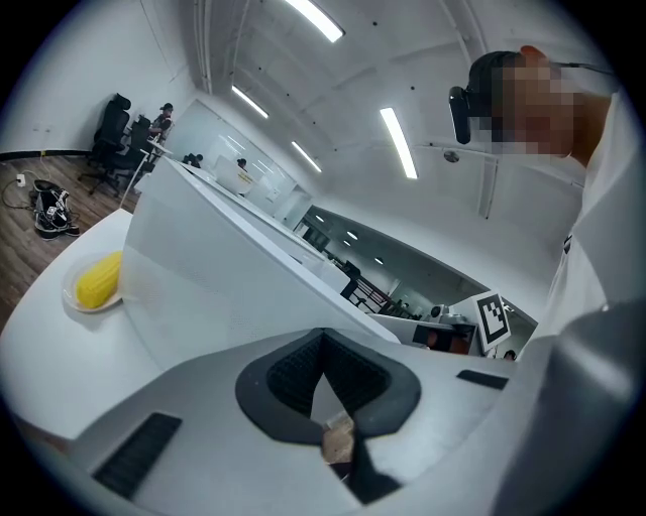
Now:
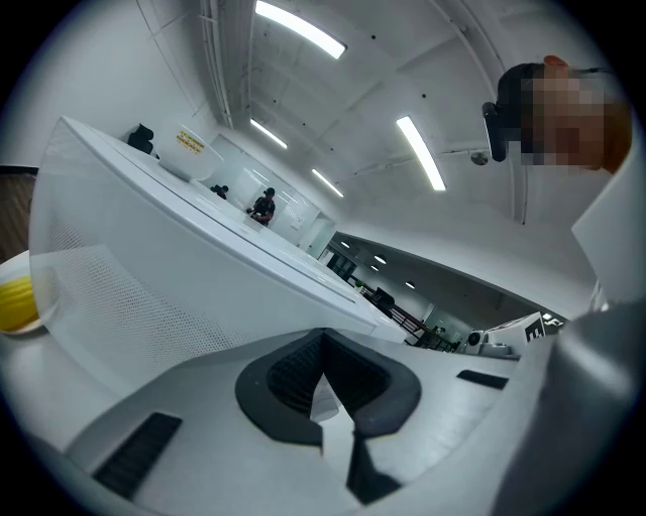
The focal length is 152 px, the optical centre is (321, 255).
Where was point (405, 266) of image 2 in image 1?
[375, 244]
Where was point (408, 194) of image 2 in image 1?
[384, 176]
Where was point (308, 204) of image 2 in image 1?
[285, 176]
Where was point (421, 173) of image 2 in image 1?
[398, 159]
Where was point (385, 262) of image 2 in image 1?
[356, 238]
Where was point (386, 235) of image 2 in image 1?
[359, 213]
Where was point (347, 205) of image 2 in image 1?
[325, 180]
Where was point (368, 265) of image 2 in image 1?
[341, 240]
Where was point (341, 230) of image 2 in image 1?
[317, 204]
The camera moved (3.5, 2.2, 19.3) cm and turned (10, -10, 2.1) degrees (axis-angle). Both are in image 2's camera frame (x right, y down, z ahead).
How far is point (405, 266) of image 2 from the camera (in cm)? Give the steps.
Same point in image 1: (375, 244)
Lens distortion: small
With the camera's turn undone = (375, 244) rotated by (-10, 10, -2.1) degrees = (407, 268)
Parallax in x = 407 - 405 = 2 px, too small to triangulate
Estimated depth ≈ 522.1 cm
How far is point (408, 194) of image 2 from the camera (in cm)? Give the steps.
Same point in image 1: (384, 176)
Lens distortion: too large to triangulate
Estimated depth ≈ 374.2 cm
